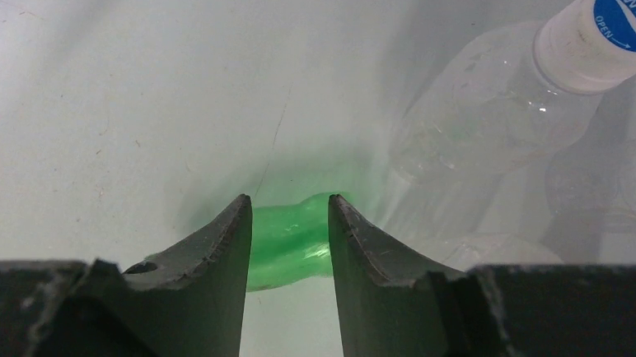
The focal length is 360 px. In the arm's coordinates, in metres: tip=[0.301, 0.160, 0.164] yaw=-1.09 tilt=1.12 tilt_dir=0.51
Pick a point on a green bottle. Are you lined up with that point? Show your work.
Green bottle: at (291, 256)
Spot straight below the gripper: (302, 224)
Offset right in the image ~ -0.009 m
Offset up in the image ~ -0.026 m
Image right, in the arm's axes = (cos(yaw), sin(yaw)) = (cos(-1.09), sin(-1.09)) = (0.462, -0.887)
Image up, in the arm's axes = (-sin(yaw), cos(yaw)) = (0.887, 0.462)
Move = offset right * image right + offset up * image up = -0.009 * (0.462, -0.887) + (-0.026) * (0.887, 0.462) = (-0.027, -0.004) m
Target = tip + move = (0.301, 0.160) + (-0.027, -0.004) = (0.274, 0.156) m
Distance to move = sqrt((-0.027)**2 + (-0.004)**2) = 0.027 m
Lined up (within 0.02 m)? 0.027 >= 0.02, so no
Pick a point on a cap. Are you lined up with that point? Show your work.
Cap: at (586, 36)
Spot straight below the gripper: (302, 224)
Offset right in the image ~ 0.095 m
Offset up in the image ~ 0.043 m
Image right, in the arm's axes = (cos(yaw), sin(yaw)) = (cos(-1.09), sin(-1.09)) = (0.462, -0.887)
Image up, in the arm's axes = (-sin(yaw), cos(yaw)) = (0.887, 0.462)
Move = offset right * image right + offset up * image up = 0.095 * (0.462, -0.887) + 0.043 * (0.887, 0.462) = (0.082, -0.064) m
Target = tip + move = (0.301, 0.160) + (0.082, -0.064) = (0.383, 0.096) m
Distance to move = sqrt(0.082**2 + (-0.064)**2) = 0.104 m
Lined up (within 0.02 m)? 0.104 >= 0.02, so no
